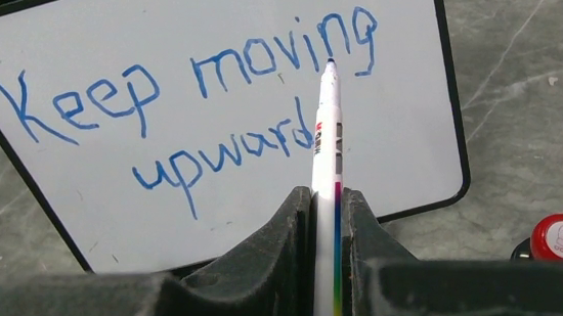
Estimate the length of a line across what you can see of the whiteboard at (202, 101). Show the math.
Actual size ≈ 29.8 cm
Edge pixels: (5, 149), (449, 43)
Size in the image = √((449 - 5)² + (149 - 43)²) = 456 px
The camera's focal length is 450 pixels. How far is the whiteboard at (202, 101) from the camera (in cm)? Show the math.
Depth = focal length × actual size / size in the image = 450 × 29.8 / 456 = 29.4 cm
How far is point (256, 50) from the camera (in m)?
0.274
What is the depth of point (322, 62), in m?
0.280
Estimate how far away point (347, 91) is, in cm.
28.9
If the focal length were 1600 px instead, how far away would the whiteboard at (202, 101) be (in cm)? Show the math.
Depth = focal length × actual size / size in the image = 1600 × 29.8 / 456 = 104.6 cm
